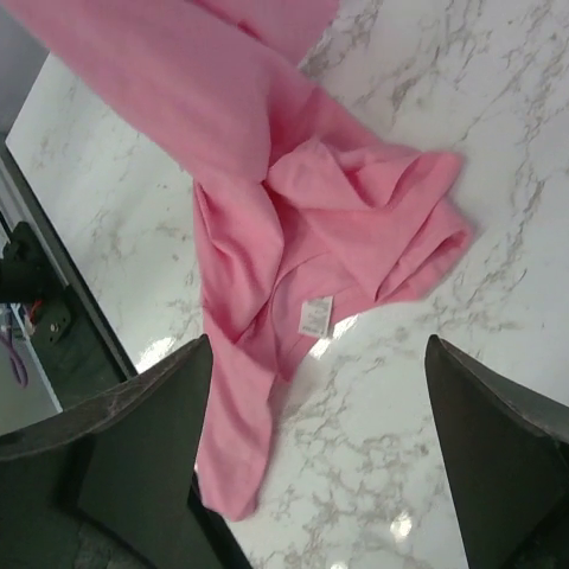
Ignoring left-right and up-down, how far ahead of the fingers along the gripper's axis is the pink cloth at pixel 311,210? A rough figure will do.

Roughly 25 cm

